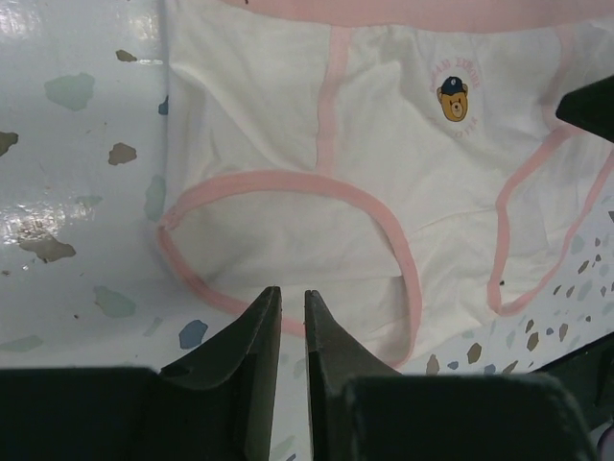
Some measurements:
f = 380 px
**To set a block down between the underwear located at (371,154) and the pink waistband located at (476,16) in the image, which side of the pink waistband located at (476,16) should it go on, right or left?**
left

**Seen from the wrist camera, if a straight sideways move brings the gripper against the pink waistband located at (476,16), which side of the pink waistband located at (476,16), left or right, gets touched?**
left

**If you read the image row by row starting at the top edge, which of the pink waistband located at (476,16) or the underwear located at (371,154) comes up first?**
the pink waistband

